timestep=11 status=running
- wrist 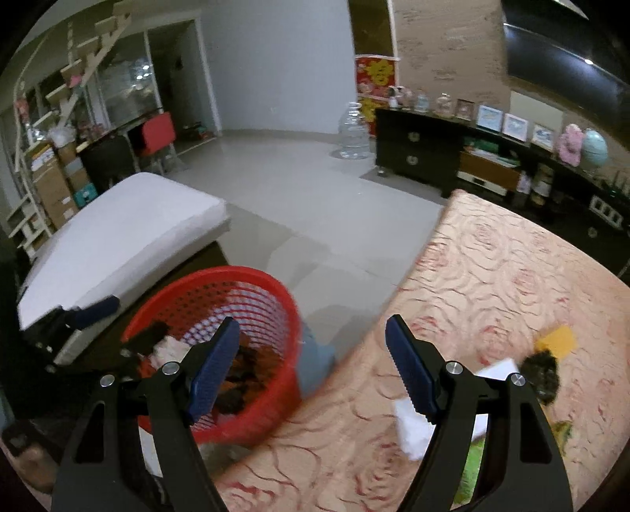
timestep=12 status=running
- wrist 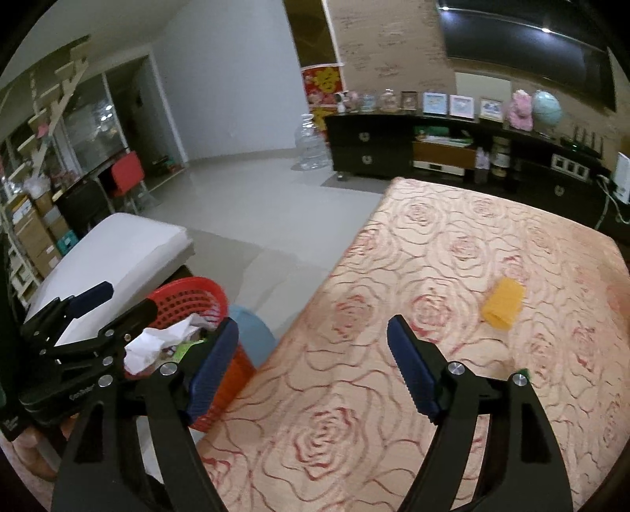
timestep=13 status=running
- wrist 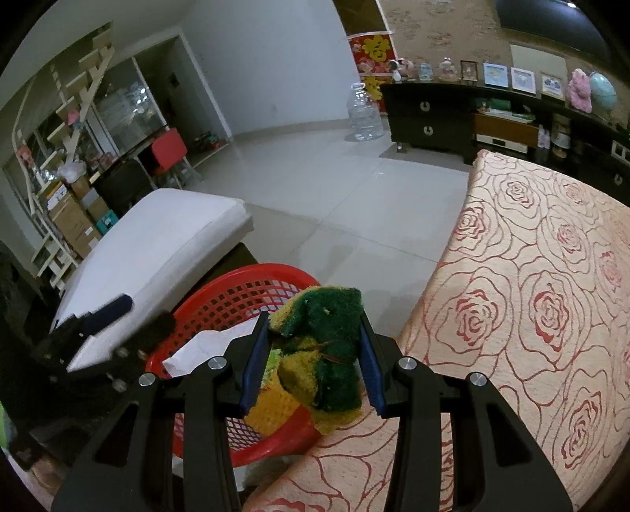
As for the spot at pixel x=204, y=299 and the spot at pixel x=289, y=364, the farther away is the spot at pixel x=204, y=299.
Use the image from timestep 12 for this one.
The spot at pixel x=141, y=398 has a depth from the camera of 5.8 cm.
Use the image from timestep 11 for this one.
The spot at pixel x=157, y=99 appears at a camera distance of 221.2 cm.
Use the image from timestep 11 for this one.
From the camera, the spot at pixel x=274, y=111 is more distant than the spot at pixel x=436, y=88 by 111.2 cm.
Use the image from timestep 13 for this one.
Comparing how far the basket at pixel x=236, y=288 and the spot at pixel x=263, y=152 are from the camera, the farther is the spot at pixel x=263, y=152.
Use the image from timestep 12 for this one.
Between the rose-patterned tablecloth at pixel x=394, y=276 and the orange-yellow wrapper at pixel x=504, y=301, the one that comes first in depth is the orange-yellow wrapper.
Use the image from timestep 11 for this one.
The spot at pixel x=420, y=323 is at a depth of 25.9 cm.
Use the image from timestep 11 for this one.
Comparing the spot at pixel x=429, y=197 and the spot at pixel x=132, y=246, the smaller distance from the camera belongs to the spot at pixel x=132, y=246.
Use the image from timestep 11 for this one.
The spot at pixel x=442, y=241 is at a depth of 35.8 cm.
